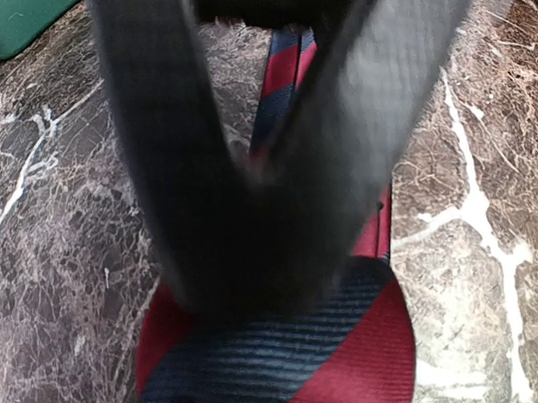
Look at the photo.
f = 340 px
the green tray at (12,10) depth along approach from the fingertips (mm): 164
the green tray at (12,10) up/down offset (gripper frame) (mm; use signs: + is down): -125
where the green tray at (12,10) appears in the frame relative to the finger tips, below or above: above
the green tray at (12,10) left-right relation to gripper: left
